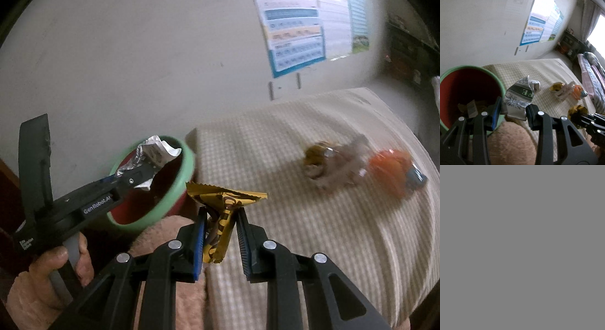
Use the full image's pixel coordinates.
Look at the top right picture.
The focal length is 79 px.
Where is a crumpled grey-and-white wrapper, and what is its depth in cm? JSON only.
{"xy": [520, 98], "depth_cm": 10.2}
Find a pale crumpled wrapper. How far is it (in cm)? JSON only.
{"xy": [565, 91], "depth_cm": 26.5}
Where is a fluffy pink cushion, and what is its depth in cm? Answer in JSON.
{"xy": [511, 141], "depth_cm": 12.7}
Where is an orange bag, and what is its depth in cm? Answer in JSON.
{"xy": [577, 90], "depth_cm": 30.6}
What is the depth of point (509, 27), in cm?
40.8
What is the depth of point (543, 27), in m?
0.708
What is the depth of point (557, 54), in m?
1.889
